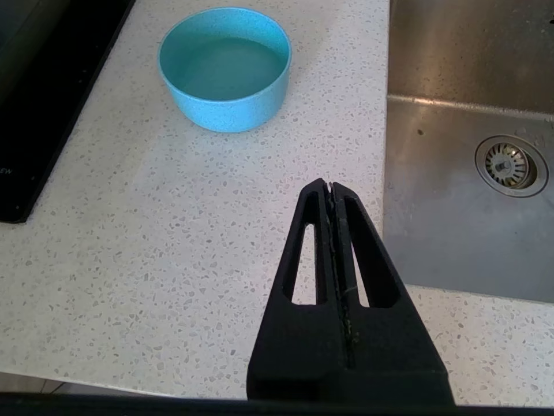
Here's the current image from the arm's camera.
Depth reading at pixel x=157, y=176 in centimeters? 33.0 cm
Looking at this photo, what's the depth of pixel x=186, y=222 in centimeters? 31.0 cm
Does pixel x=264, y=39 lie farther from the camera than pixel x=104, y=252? yes
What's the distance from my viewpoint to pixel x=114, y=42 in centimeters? 40.7 cm
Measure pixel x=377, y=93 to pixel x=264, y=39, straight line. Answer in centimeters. 12.5 cm
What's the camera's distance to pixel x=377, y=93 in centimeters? 37.3 cm
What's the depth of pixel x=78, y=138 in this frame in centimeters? 34.9 cm
